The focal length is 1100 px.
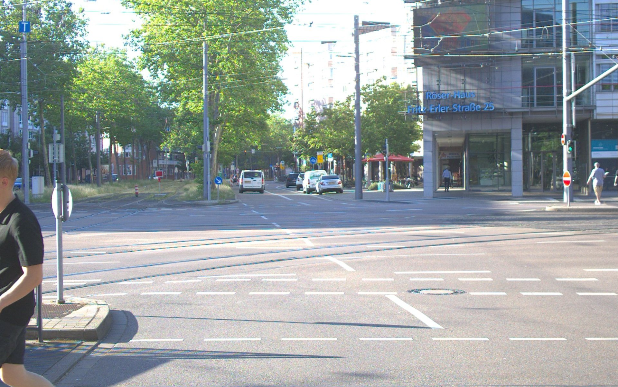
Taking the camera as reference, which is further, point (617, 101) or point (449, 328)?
point (617, 101)

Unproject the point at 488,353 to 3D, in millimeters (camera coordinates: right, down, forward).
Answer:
(1573, 1407, 9567)

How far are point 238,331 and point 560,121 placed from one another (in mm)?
58897

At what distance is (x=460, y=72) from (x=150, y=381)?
57.2 m

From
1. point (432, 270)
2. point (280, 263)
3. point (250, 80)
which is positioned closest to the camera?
point (432, 270)

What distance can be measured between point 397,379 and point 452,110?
55297 millimetres

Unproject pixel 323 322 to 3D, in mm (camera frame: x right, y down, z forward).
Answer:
(179, 1388, 11673)

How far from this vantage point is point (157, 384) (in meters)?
8.18

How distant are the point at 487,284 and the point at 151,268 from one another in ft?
20.3

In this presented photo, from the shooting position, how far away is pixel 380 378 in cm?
831

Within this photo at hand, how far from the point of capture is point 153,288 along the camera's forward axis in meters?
15.3

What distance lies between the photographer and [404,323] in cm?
1141

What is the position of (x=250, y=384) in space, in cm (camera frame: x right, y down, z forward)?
(-42, 144, 822)

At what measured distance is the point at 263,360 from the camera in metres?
9.20

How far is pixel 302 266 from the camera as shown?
60.7 ft

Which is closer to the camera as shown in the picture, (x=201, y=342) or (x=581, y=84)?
(x=201, y=342)

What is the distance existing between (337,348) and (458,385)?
1.85 metres

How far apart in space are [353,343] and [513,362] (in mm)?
1659

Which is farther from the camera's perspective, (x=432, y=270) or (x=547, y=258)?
(x=547, y=258)

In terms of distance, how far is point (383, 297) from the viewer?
45.6ft

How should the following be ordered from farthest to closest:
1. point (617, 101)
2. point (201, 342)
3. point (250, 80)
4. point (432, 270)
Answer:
1. point (250, 80)
2. point (617, 101)
3. point (432, 270)
4. point (201, 342)

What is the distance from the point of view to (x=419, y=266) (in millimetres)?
18177

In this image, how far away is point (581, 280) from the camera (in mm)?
15915
